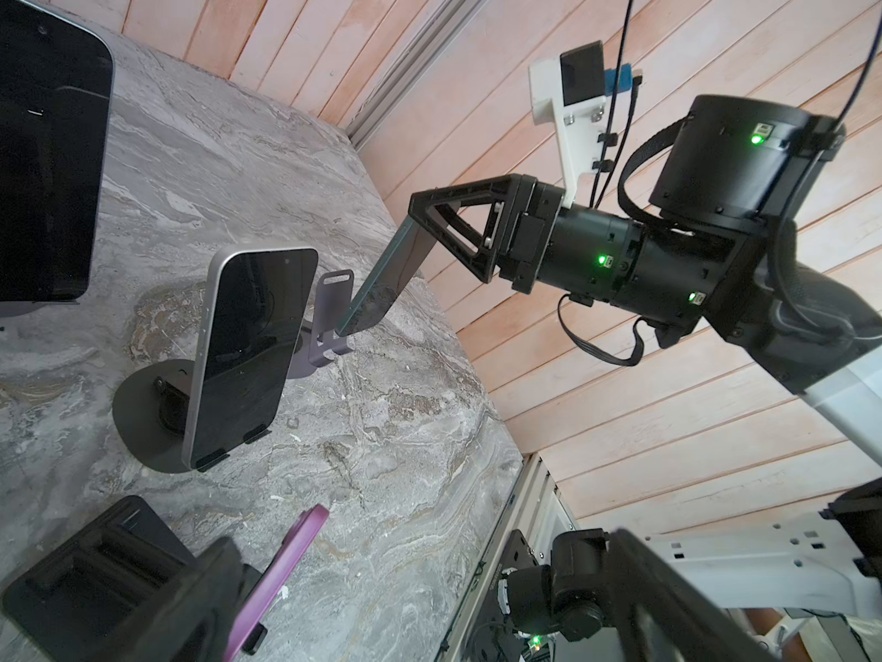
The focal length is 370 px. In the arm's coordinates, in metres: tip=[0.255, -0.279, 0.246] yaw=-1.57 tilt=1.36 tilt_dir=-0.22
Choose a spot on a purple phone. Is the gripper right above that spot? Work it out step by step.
Purple phone: at (292, 564)
Where the gripper would land: (263, 606)
Offset right in the picture ≈ 0.007 m
Offset up in the picture ≈ 0.014 m
Picture right, in the arm's axes = (cos(yaw), sin(yaw)) = (cos(-1.57), sin(-1.57)) = (0.001, -1.000)
Picture up, in the arm's axes = (-sin(yaw), cos(yaw)) = (1.000, 0.001)
Move = offset right × picture right + offset up × picture up = 0.007 × (0.001, -1.000) + 0.014 × (1.000, 0.001) = (0.014, -0.007) m
Goal = tip + move = (0.255, -0.279) + (0.014, -0.007) = (0.269, -0.286) m
Length of the move = √(0.014² + (-0.007)²) = 0.016 m
Lined up (within 0.02 m)? 0.016 < 0.02, so yes
